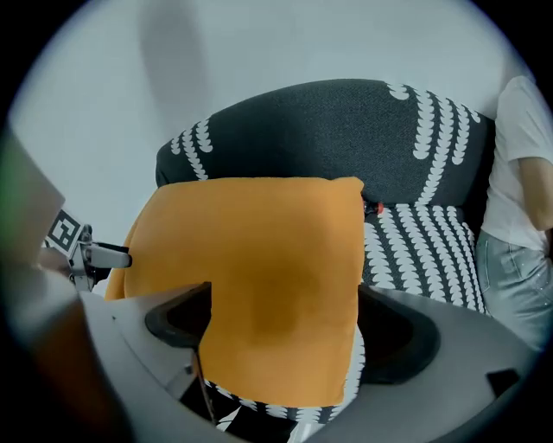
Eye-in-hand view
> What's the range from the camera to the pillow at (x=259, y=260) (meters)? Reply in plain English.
In this image, the depth of the pillow at (x=259, y=260) is roughly 0.143 m.
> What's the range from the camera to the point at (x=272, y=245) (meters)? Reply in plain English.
In this image, the depth of the point at (x=272, y=245) is roughly 0.149 m.
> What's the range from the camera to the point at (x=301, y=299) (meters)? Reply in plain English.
In this image, the depth of the point at (x=301, y=299) is roughly 0.121 m.
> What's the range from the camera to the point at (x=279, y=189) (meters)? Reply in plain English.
In this image, the depth of the point at (x=279, y=189) is roughly 0.187 m.
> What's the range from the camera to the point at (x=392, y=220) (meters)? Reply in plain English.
In this image, the depth of the point at (x=392, y=220) is roughly 0.288 m.
